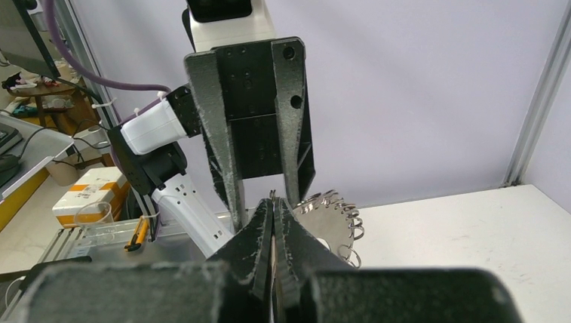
i need the depth for pixel [437, 134]
82.5 centimeters

Could you check which is nearer to the camera, pixel [11, 99] or pixel [559, 263]?
pixel [559, 263]

Which lies at a shorter distance from the camera: pixel [446, 152] or pixel [14, 150]?
pixel [14, 150]

What's the depth to pixel [108, 256]?
79.8 centimeters

please estimate depth for pixel [133, 253]
80.0 centimeters

In three-dimensional space, how far apart are pixel [559, 263] and pixel [133, 253]?
95.7 centimeters

